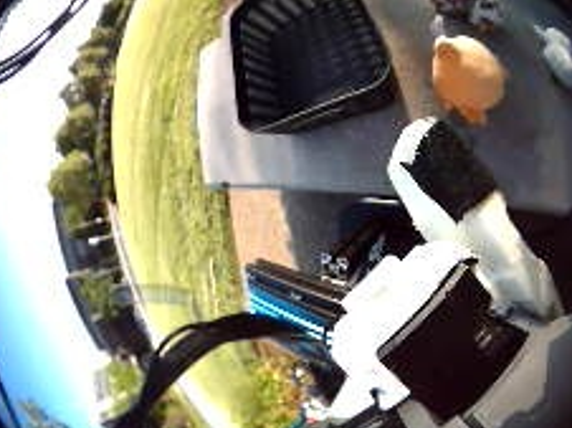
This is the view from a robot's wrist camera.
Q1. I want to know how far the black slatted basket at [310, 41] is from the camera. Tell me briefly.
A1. About 36.6 cm from the camera.

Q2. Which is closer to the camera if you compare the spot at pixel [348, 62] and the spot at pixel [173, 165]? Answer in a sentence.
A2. The closer one is the spot at pixel [348, 62].

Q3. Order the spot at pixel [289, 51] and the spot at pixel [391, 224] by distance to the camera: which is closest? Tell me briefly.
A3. The spot at pixel [289, 51], I think.

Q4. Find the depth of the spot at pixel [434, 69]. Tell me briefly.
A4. Roughly 20.0 cm from the viewpoint.

